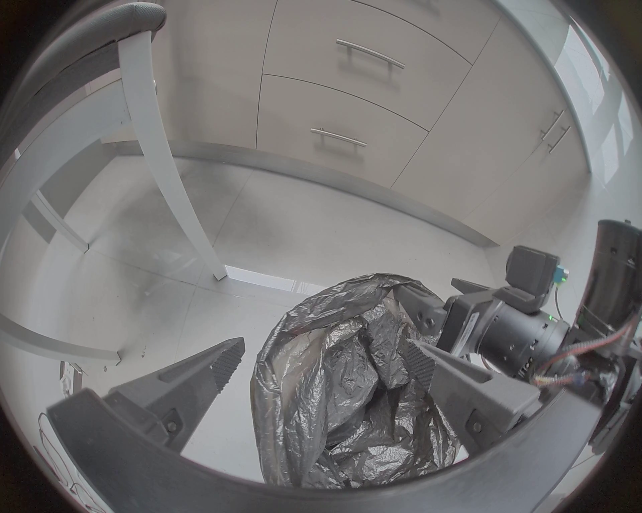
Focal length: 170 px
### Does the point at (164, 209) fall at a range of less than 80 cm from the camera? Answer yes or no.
yes

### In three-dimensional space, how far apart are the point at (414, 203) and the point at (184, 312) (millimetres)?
Estimated: 821 mm.

